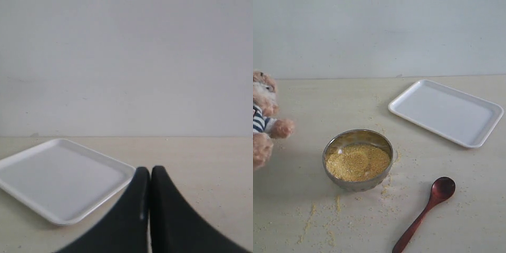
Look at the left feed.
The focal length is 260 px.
Counting only the direction the gripper points, the tray at (59,180) is ahead of the jaw tips by 33 cm.
From the hand's current position, the tray at (59,180) is to the left.
